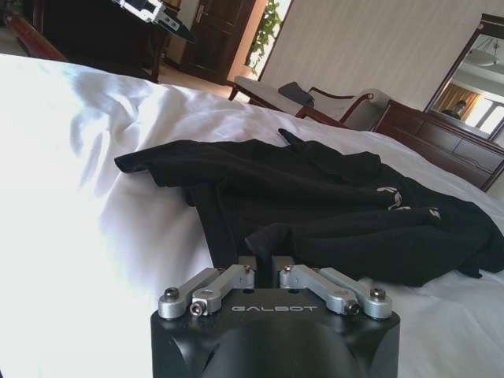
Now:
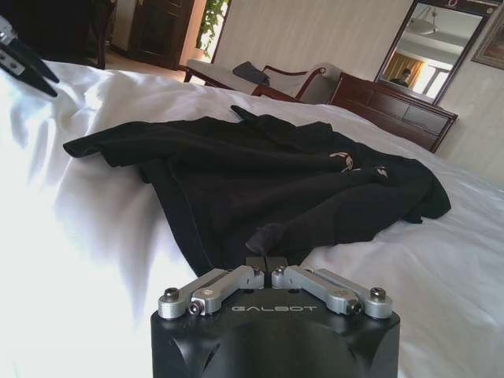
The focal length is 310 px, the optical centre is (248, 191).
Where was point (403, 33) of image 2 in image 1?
[460, 64]
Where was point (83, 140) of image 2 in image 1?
[134, 156]
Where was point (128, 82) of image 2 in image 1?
[181, 98]
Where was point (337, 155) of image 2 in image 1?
[385, 190]
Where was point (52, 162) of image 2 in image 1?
[102, 175]
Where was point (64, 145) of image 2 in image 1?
[116, 159]
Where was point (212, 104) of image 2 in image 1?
[259, 125]
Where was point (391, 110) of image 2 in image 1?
[441, 143]
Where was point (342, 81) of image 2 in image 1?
[389, 108]
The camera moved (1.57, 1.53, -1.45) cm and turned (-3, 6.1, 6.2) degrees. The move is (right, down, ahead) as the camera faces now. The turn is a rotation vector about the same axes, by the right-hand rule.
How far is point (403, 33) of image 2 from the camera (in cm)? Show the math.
Same point in image 1: (460, 64)
Lens distortion: small
Corrected for the turn = (460, 64) rotated by (3, -6.1, -6.2) degrees = (404, 33)
Disparity in x = 404 − 403 = 1 px, too small to triangulate
Depth ≈ 320.1 cm
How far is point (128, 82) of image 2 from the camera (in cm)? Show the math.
Same point in image 1: (181, 98)
Lens distortion: small
Corrected for the turn = (181, 98) rotated by (3, -6.1, -6.2) degrees = (133, 87)
Disparity in x = 133 − 128 = 5 px, too small to triangulate
Depth ≈ 61.7 cm
